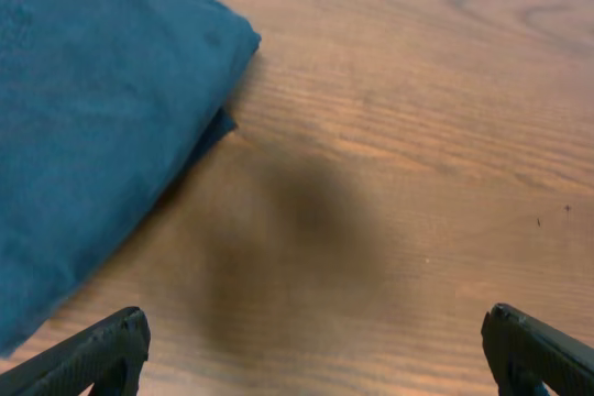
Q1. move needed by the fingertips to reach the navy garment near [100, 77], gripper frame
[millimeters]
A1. left by 134 mm, up by 43 mm, forward by 160 mm

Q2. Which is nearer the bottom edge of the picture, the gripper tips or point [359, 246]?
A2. the gripper tips

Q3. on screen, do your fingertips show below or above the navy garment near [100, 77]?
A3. below

